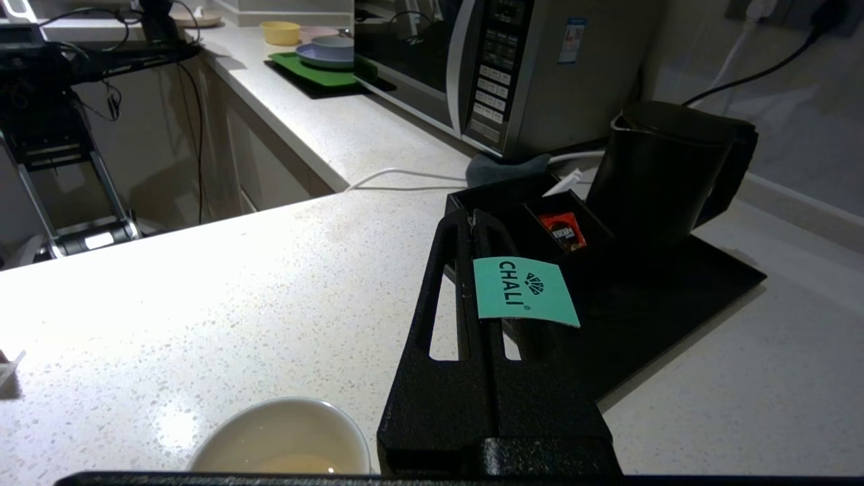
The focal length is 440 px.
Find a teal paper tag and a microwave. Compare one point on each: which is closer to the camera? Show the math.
Teal paper tag: pixel (520, 284), depth ~ 9.4 cm
Microwave: pixel (511, 69), depth ~ 61.9 cm
Depths: 9.4 < 61.9
Answer: teal paper tag
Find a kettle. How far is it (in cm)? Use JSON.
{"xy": [679, 149], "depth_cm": 43.2}
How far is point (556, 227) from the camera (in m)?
0.506
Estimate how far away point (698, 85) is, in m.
0.741
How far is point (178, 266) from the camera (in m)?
0.460
